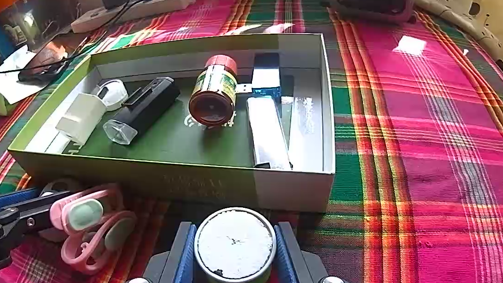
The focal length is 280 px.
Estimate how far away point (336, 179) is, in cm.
16.2
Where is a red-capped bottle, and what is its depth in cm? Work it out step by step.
Location: (215, 90)
Opposite edges: (194, 88), (236, 94)
Size in pixels = √((236 − 194)² + (94 − 88)²) = 42 px
Actual size ≈ 3.0 cm
Distance = focal length × actual size ÷ size in pixels = 280 × 3.0 ÷ 42 = 20.0 cm
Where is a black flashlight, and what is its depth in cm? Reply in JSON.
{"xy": [145, 108], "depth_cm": 20.8}
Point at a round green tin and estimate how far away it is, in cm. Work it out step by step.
Location: (234, 251)
Opposite edges: (195, 238), (273, 262)
Size in pixels = √((273 − 195)² + (262 − 238)²) = 82 px
Actual size ≈ 3.3 cm
Distance = focal length × actual size ÷ size in pixels = 280 × 3.3 ÷ 82 = 11.3 cm
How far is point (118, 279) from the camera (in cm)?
14.0
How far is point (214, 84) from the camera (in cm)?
19.1
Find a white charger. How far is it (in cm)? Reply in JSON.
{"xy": [81, 120], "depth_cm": 20.9}
